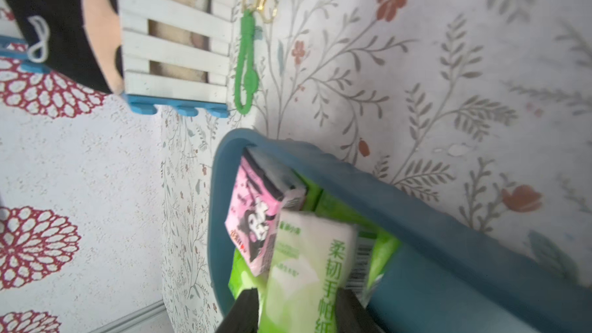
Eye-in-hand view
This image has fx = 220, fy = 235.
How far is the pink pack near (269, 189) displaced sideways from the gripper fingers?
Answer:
17 mm to the left.
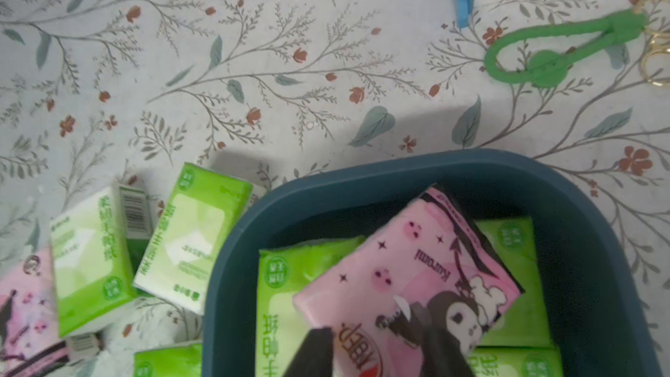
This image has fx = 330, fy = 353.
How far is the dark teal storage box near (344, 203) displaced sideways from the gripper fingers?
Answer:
18 mm to the left.
